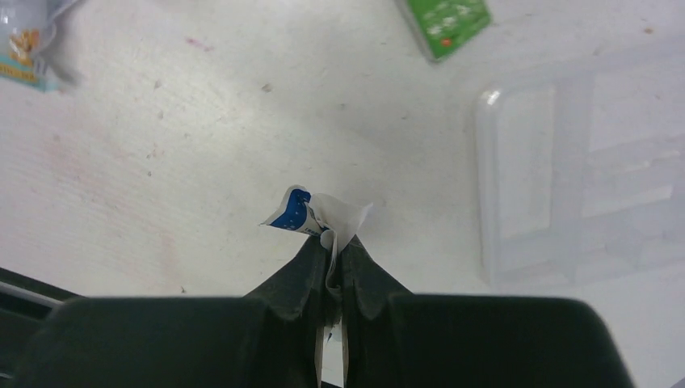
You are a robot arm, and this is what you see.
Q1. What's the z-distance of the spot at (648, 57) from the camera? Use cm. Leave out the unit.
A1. 20.5

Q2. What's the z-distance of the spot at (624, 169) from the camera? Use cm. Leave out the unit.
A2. 23.6

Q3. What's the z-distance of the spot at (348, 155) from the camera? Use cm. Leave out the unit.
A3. 21.6

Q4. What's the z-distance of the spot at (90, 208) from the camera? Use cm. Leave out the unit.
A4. 21.6

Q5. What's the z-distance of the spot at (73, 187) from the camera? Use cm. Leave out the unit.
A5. 20.9

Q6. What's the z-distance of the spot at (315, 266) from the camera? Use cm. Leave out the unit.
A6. 10.0

